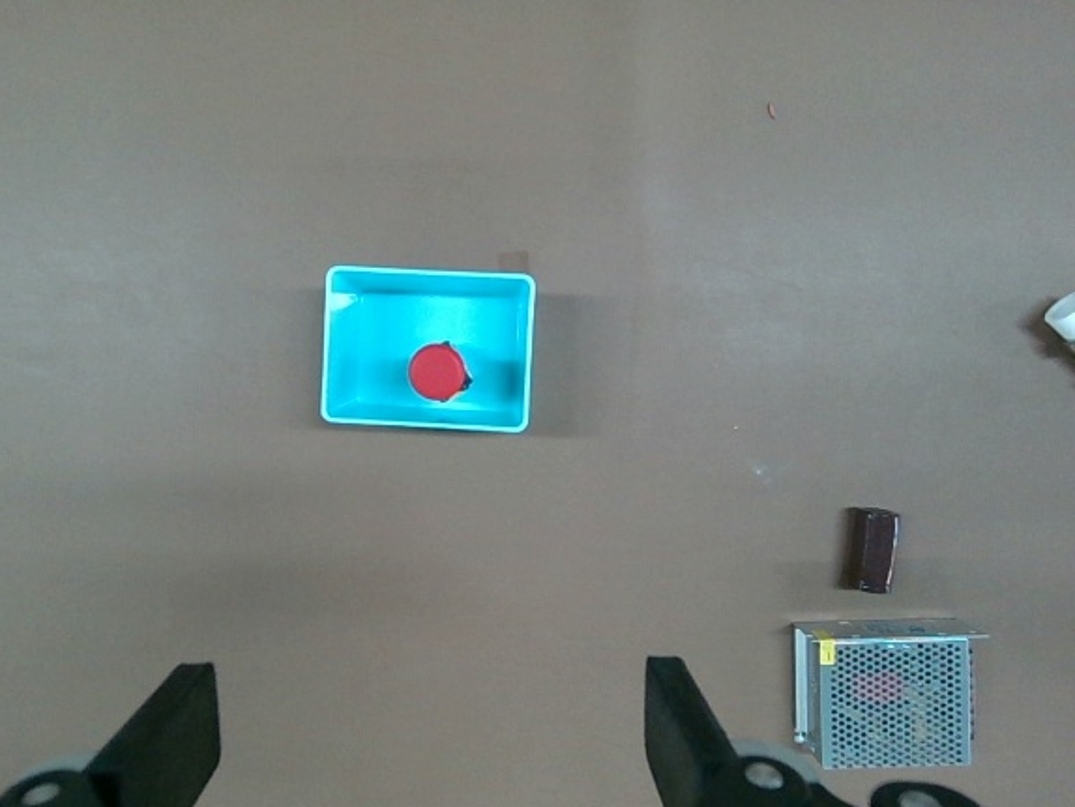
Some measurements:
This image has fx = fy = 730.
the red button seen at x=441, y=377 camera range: 49.9 centimeters
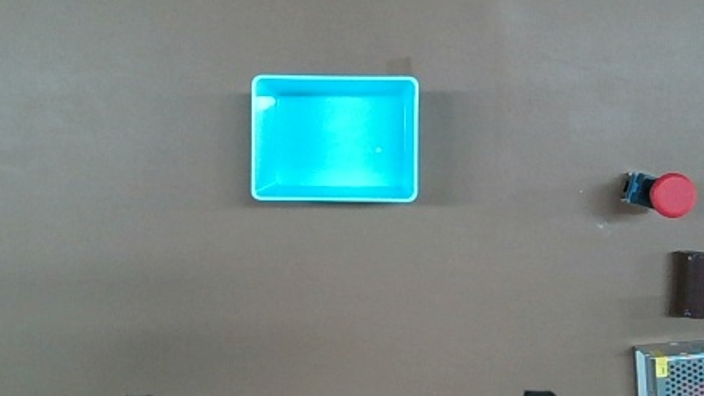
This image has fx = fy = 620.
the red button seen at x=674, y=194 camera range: 53.7 centimeters
